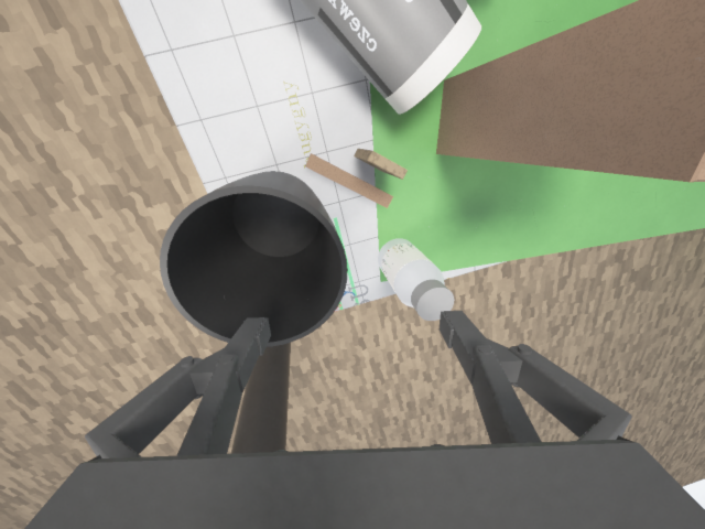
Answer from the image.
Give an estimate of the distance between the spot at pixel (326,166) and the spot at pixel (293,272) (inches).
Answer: approx. 4 inches
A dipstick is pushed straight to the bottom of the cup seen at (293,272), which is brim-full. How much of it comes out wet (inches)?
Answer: approx. 5 inches
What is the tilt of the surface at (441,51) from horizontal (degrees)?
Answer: approx. 9°
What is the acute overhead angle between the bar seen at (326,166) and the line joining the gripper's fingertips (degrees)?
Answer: approx. 29°
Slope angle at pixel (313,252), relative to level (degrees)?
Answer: approx. 86°
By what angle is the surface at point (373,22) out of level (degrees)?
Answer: approx. 39°
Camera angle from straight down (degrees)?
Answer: approx. 27°
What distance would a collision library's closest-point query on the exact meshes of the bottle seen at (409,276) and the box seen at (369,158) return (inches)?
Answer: approx. 3 inches
